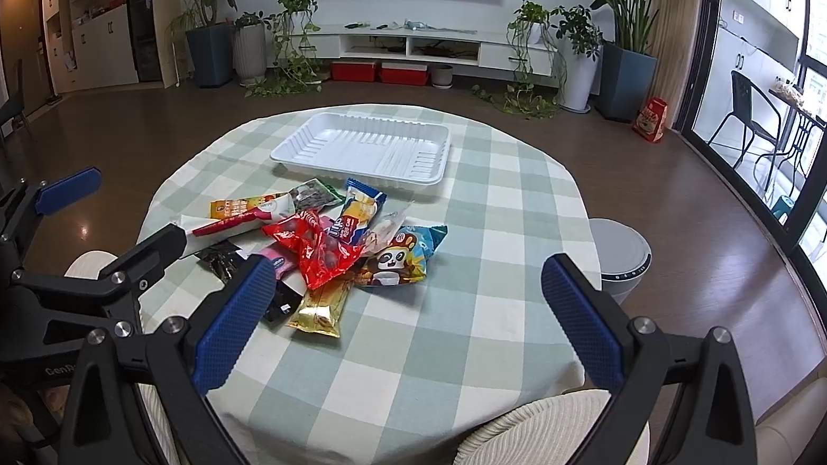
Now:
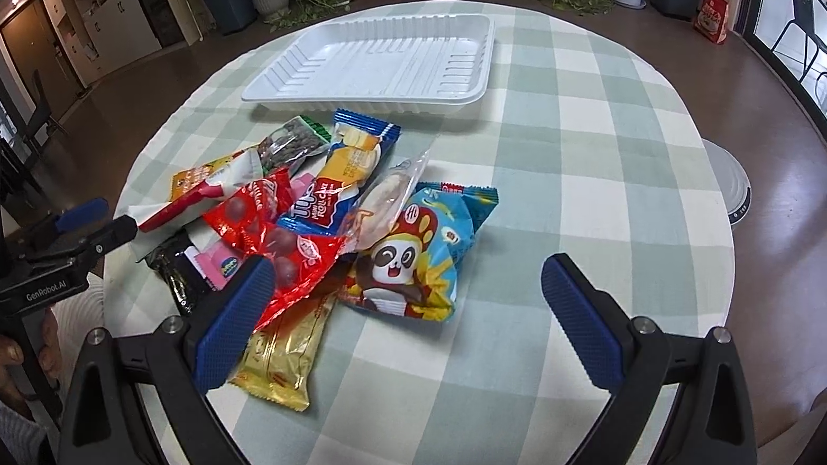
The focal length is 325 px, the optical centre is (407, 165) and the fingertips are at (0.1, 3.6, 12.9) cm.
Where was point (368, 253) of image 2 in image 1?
[375, 256]
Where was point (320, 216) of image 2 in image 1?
[344, 236]
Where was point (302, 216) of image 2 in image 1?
[335, 235]
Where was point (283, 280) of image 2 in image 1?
[329, 264]
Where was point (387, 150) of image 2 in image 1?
[379, 207]
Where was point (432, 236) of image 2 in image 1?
[414, 245]
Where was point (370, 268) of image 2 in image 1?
[377, 263]
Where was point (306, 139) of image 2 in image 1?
[324, 194]
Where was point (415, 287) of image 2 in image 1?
[405, 268]
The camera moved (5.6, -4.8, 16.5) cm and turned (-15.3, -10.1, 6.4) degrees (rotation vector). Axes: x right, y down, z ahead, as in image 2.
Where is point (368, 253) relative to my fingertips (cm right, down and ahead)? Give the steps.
Match in image 1: (375, 256)
Lens distortion: small
With the camera's turn undone = (375, 256) rotated by (15.3, 10.1, -6.4) degrees = (438, 167)
Parallax in y = 167 - 253 = -86 px
Pixels from centre = 167 - 165 = 2 px
Depth = (focal length * move down - pixels from centre * move ahead) / parallax = (325 * (-4.8) - 2 * 16.5) / (-86) = (-1560 - 33) / (-86) = -1593 / (-86) = 18.5 cm
Right of the camera ~ -2.3 cm
Down from the camera ~ 5.2 cm
From the fingertips = (right, down, depth) - fingertips = (-2.3, 5.2, 18.5) - (0.1, 3.6, 12.9) = (-2.4, 1.6, 5.6) cm
Between the fingers? no
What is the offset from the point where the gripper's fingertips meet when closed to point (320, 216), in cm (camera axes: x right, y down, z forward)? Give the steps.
Match in image 1: (344, 236)
Lens distortion: small
With the camera's turn undone = (344, 236) rotated by (15.3, 10.1, -6.4) degrees = (406, 151)
Parallax in x = 406 - 320 = 86 px
Pixels from centre = 406 - 407 = -1 px
Depth = (focal length * move right - pixels from centre * move ahead) / parallax = (325 * 5.6 - (-1) * 16.5) / 86 = (1820 - (-16.5)) / 86 = 1836.5 / 86 = 21.4 cm
Right of the camera ~ -5.9 cm
Down from the camera ~ 3.5 cm
From the fingertips = (right, down, depth) - fingertips = (-5.9, 3.5, 21.4) - (0.1, 3.6, 12.9) = (-6.0, -0.1, 8.5) cm
Between the fingers? no
